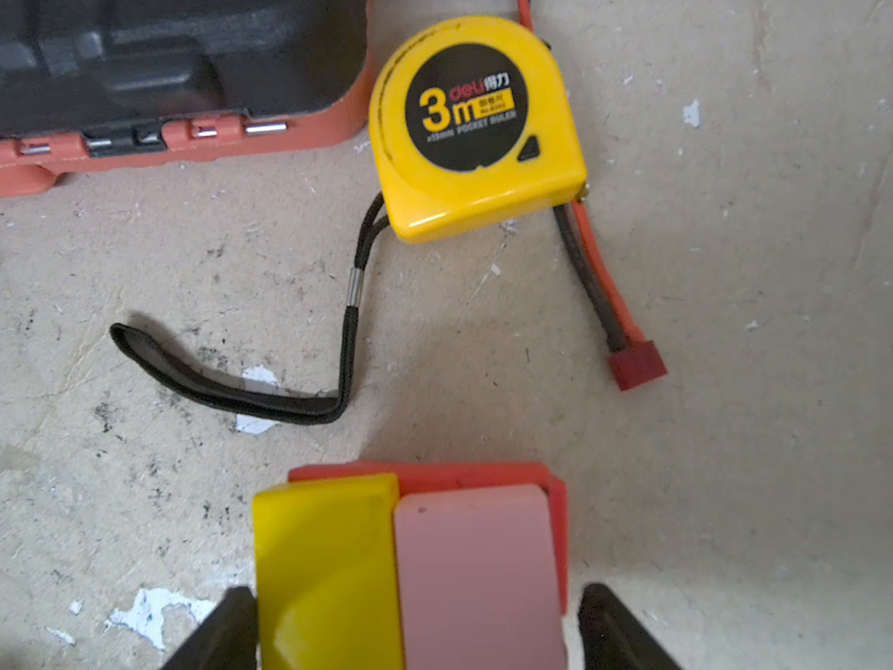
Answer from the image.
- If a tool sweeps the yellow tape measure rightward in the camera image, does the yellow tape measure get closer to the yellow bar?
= no
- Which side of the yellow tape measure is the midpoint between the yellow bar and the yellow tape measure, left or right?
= left
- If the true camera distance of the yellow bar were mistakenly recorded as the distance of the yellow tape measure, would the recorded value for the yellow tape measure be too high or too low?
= too low
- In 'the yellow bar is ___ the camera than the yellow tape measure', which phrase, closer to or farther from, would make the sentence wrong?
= farther from
